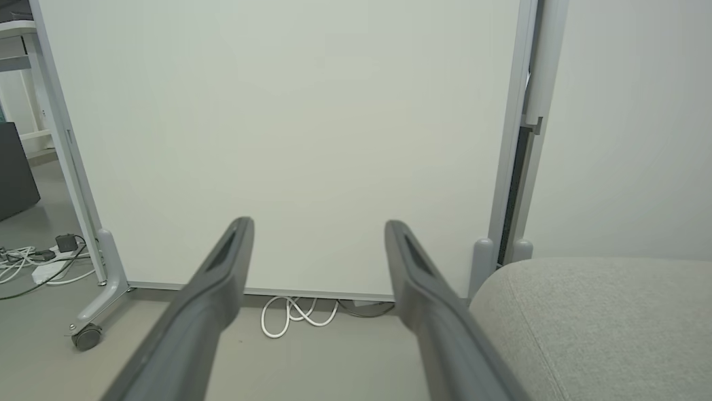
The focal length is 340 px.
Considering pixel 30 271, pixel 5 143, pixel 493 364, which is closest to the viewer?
pixel 493 364

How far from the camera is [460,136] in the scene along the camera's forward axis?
68.4 centimetres

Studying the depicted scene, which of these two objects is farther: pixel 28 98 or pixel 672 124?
pixel 28 98

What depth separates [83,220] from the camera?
93.4 centimetres

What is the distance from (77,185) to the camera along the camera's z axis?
0.925 metres

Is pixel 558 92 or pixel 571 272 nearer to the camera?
pixel 571 272

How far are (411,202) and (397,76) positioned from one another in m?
0.261

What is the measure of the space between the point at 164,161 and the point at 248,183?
21.0 cm

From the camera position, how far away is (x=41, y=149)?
8.286ft

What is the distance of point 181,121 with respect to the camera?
0.703 m

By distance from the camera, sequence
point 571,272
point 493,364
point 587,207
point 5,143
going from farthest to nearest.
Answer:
point 5,143
point 587,207
point 571,272
point 493,364

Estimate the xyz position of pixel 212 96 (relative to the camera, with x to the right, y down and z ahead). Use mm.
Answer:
(-303, -219, 681)

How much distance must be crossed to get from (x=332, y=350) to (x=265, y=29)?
2.304 ft

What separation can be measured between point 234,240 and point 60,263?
1439 mm

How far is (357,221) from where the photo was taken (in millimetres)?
765

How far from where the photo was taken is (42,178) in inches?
87.40

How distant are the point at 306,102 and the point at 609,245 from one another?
70.9 centimetres

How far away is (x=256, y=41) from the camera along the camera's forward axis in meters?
0.638

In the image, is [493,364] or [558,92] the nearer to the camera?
[493,364]

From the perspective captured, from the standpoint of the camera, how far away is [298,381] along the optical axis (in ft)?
2.222

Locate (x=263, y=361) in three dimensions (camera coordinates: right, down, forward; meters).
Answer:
(-0.211, 0.366, 0.725)

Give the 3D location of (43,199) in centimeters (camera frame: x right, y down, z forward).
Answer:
(-193.5, -1.1, 183.1)

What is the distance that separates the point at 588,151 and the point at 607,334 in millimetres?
461
